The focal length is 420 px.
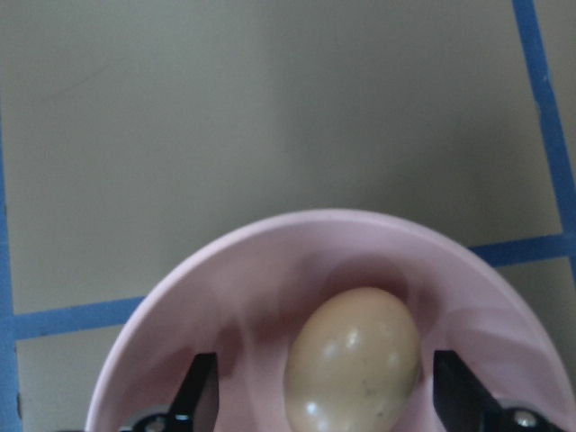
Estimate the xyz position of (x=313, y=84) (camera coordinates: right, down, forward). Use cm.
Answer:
(1.0, -5.7, 18.2)

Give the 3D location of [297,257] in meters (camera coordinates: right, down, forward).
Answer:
(0.002, 0.017, 0.162)

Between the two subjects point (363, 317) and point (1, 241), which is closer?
point (363, 317)

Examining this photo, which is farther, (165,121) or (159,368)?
(165,121)

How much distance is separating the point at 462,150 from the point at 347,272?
0.242ft

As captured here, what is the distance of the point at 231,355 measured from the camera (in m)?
0.166

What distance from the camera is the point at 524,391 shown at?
0.144 m

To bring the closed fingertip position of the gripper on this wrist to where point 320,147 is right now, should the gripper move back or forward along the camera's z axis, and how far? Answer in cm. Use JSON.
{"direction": "forward", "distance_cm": 1.9}

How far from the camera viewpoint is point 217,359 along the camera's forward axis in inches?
5.91

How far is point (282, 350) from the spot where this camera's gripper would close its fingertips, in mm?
18

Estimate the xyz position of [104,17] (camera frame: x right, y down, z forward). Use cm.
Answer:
(-8.2, -8.7, 18.3)

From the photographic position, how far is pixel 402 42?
0.609 feet

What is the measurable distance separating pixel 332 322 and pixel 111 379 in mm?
80

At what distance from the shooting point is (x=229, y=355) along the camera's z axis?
0.166 m

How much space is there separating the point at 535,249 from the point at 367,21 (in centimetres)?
12.4

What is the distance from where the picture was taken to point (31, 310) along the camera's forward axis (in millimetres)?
168

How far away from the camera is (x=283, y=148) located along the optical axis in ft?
0.587

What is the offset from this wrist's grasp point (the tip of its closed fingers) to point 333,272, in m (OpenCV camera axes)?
(0.005, -0.036, 0.007)

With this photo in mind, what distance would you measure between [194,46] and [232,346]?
0.129 m

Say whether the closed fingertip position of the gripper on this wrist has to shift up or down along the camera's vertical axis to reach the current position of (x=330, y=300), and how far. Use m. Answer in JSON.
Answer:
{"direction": "up", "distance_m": 0.026}

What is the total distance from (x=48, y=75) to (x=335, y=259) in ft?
0.479

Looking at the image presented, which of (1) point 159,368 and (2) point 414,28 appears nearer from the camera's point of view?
(1) point 159,368

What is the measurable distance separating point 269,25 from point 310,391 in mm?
152

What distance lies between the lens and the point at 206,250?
0.154 meters

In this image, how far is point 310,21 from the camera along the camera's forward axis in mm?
185
